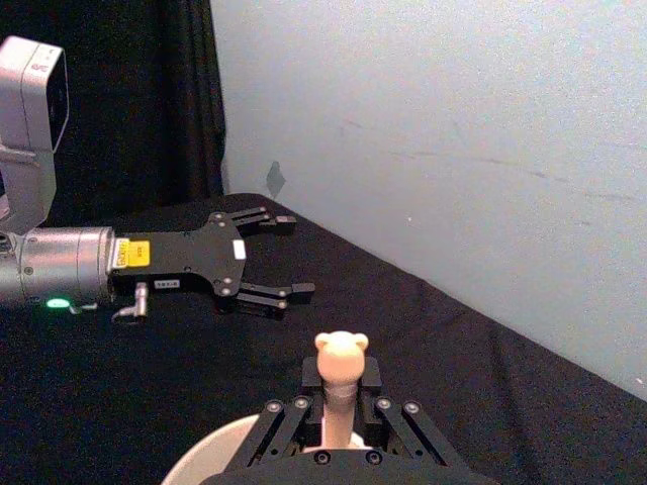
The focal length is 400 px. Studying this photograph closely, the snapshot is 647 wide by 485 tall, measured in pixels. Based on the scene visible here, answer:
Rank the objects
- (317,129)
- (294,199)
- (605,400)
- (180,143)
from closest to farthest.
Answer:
(605,400) < (317,129) < (294,199) < (180,143)

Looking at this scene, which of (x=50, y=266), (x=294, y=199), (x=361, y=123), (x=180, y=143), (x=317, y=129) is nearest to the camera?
(x=50, y=266)

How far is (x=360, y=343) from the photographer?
0.469ft

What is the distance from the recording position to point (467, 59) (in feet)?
1.37

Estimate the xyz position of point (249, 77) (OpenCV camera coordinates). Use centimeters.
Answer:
(-13.7, -31.6, 75.7)

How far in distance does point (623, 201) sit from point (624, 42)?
0.13 m

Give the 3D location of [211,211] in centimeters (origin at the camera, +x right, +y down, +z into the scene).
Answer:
(-19.9, -5.7, 72.8)

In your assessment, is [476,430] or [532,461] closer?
[532,461]

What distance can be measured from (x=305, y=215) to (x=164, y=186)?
39.3 centimetres

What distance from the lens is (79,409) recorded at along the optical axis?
1.061ft

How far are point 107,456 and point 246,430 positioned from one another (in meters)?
0.12

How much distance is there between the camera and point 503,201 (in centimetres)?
42.4

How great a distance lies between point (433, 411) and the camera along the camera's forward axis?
0.34m

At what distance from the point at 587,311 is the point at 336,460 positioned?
38.6 cm

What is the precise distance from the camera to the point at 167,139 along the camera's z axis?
2.883 feet

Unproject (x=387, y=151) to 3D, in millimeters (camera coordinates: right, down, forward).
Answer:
(90, -123, 534)

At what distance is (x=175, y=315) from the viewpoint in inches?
17.57

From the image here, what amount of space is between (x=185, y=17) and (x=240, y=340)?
0.68m

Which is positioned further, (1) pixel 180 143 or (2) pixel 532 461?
(1) pixel 180 143

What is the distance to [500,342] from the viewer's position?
1.384 feet

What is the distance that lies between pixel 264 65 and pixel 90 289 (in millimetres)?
558

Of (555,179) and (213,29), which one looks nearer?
(555,179)

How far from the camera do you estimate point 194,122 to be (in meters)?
0.85
